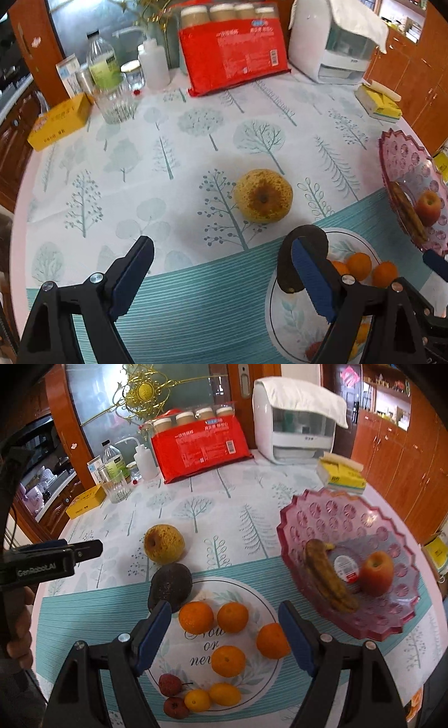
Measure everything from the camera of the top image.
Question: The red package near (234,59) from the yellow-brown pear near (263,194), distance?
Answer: About 30.9 centimeters

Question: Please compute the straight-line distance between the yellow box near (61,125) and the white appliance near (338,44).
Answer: About 71.9 centimeters

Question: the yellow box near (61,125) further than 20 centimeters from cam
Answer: Yes

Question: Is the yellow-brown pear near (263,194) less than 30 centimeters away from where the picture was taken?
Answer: Yes

